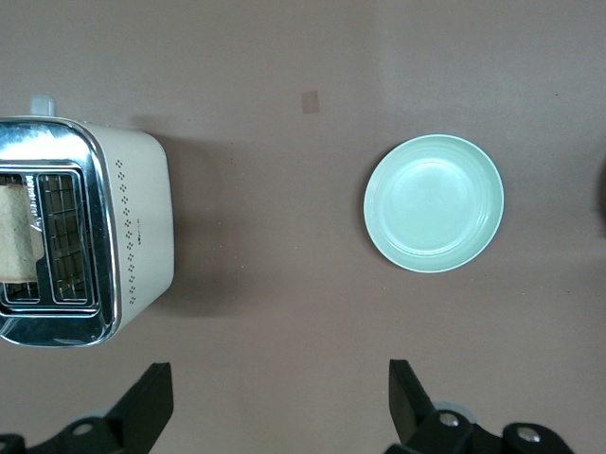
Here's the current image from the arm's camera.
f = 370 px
Question: Estimate the distance between the camera and the spot at (349, 408). Measure in m. Answer in a sentence.
Answer: I'd say 0.611 metres.

Question: From this vantage point, how far off is the spot at (173, 430) in m? Tell me briefly.
Answer: About 0.627 metres.

Question: Could you estimate how far the spot at (82, 253) is from the camera in m? Tell me briefly.
Answer: Roughly 0.381 metres from the viewpoint.

Question: What is the true 3D distance from the spot at (82, 253) to the spot at (173, 430) in m? Tell me briefly.
Answer: Around 0.405 metres.

Question: How much depth separates the spot at (62, 149) from the spot at (338, 343) in m? Tell me briefly.
Answer: by 0.230 metres

Question: what's the real distance the spot at (349, 408) to the spot at (505, 154)
Measure in m. Tell me briefly.
Answer: Approximately 0.468 metres.

Question: What's the range from the camera to the spot at (489, 332) in m? Tell me briefly.
Answer: About 0.579 metres.

